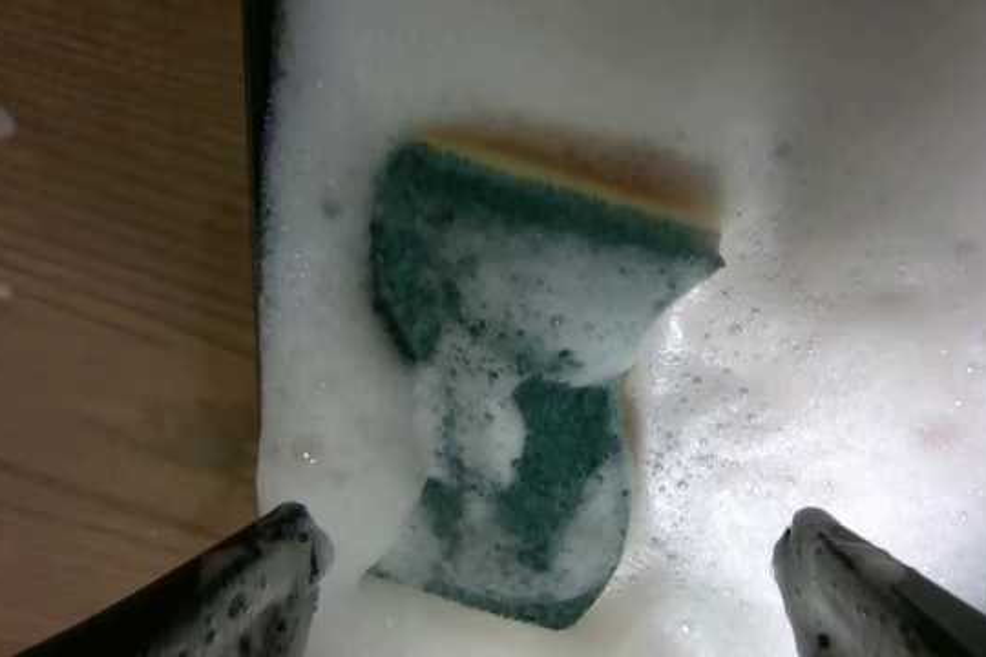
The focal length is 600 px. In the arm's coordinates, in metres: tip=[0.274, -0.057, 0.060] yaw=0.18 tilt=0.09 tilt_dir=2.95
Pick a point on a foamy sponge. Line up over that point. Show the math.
Foamy sponge: pixel (537, 261)
Where the gripper would land: (568, 348)
Error right in the picture ≈ -0.007 m
Error up in the picture ≈ 0.028 m
Picture right, in the arm's axes = (cos(yaw), sin(yaw)) = (cos(0.18), sin(0.18)) = (0.984, 0.179)
Picture up, in the arm's axes = (-sin(yaw), cos(yaw)) = (-0.179, 0.984)
Move = error right × picture right + error up × picture up = -0.007 × (0.984, 0.179) + 0.028 × (-0.179, 0.984) = (-0.012, 0.026) m
New position = tip + move = (0.274, -0.057) + (-0.012, 0.026) = (0.262, -0.031) m
Distance to move = √((-0.012)² + 0.026²) = 0.029 m
Lined up to begin with (within 0.02 m)? 0.029 ≥ 0.02, so no
